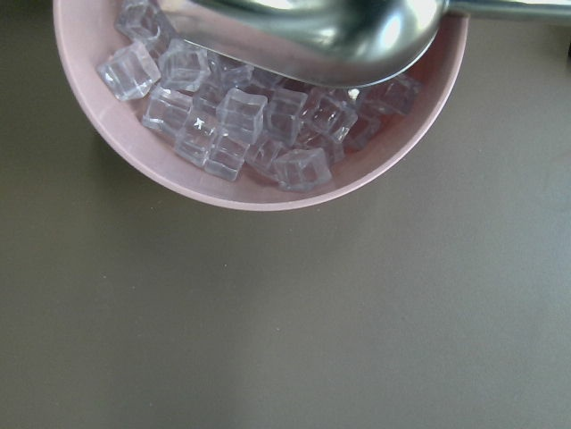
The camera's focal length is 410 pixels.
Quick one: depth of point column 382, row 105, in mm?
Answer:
Roughly 235 millimetres
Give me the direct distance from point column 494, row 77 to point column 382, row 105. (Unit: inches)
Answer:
Roughly 4.8 inches
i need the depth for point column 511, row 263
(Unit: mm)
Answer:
Roughly 296 millimetres
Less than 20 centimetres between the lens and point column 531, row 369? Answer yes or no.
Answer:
No
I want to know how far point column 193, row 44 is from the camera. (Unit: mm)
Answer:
Roughly 231 millimetres
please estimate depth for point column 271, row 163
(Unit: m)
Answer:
Roughly 0.240 metres
